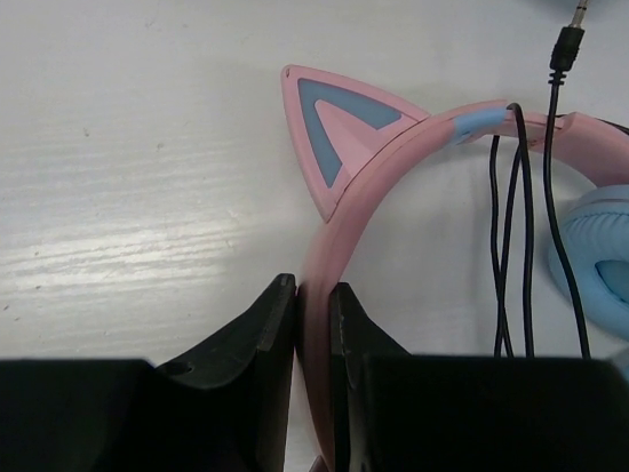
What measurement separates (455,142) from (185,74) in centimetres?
12.0

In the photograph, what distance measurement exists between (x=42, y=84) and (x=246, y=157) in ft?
0.289

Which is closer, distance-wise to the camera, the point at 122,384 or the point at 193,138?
the point at 122,384

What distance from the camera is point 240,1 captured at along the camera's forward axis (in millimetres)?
202

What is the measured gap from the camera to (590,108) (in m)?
0.223

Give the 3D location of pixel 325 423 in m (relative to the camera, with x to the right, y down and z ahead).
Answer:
(0.003, 0.053, 0.127)

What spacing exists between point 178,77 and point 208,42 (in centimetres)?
2.0

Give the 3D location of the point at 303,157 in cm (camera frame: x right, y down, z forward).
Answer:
(-0.3, -2.4, 13.8)

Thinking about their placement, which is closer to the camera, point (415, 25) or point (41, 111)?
point (41, 111)

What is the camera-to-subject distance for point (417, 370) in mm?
34

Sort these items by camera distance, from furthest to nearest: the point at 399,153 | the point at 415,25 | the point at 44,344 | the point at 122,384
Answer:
the point at 415,25
the point at 44,344
the point at 399,153
the point at 122,384

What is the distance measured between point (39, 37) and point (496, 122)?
0.186 m

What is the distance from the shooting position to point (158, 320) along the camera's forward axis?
0.622 feet

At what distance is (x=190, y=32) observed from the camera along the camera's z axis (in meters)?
0.198

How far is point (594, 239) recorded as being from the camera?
17.0 cm

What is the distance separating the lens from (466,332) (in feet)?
0.680

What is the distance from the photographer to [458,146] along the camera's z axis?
21.2cm

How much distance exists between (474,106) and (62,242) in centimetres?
16.9

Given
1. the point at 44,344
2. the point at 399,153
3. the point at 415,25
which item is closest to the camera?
the point at 399,153

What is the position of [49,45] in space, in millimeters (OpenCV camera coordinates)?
(-110, -80, 190)

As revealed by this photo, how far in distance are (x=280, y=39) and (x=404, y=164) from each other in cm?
10.0

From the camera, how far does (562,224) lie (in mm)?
186
